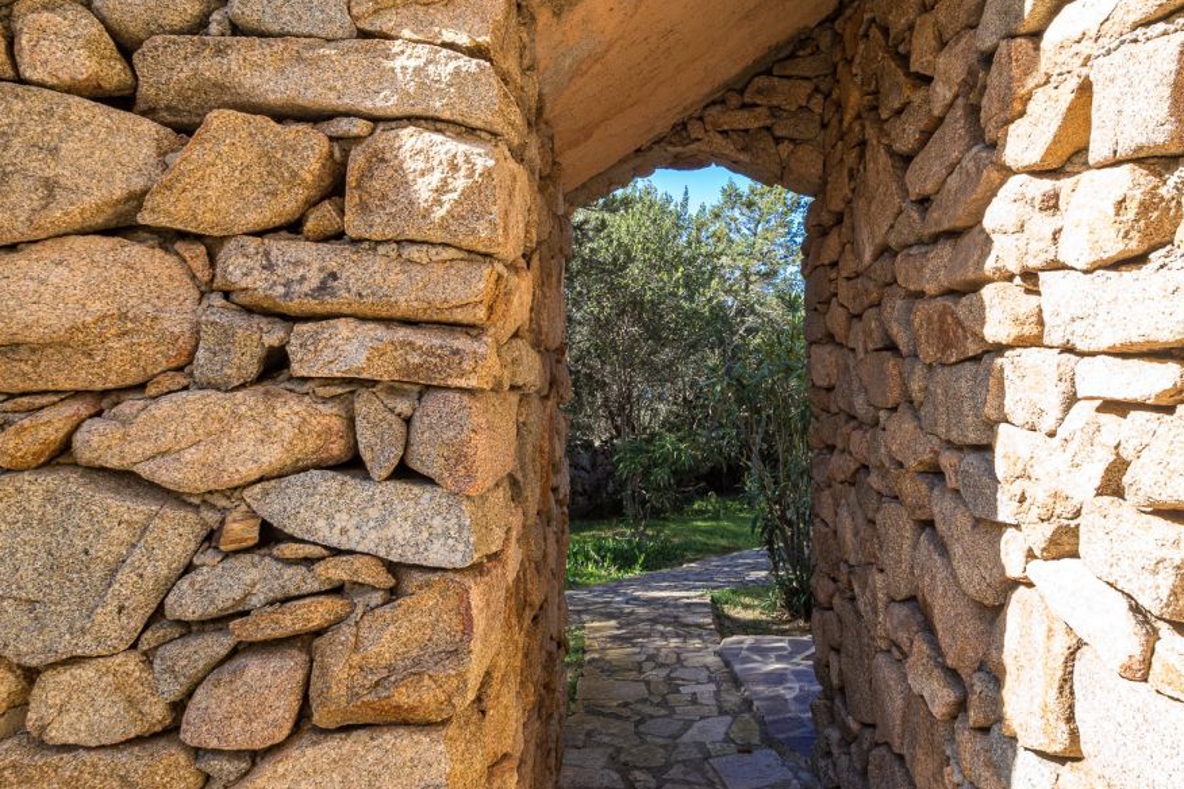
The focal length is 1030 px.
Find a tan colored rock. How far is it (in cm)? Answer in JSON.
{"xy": [322, 81], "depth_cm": 134.2}
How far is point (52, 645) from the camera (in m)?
1.252
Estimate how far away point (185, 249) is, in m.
1.316
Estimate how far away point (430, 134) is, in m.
1.347
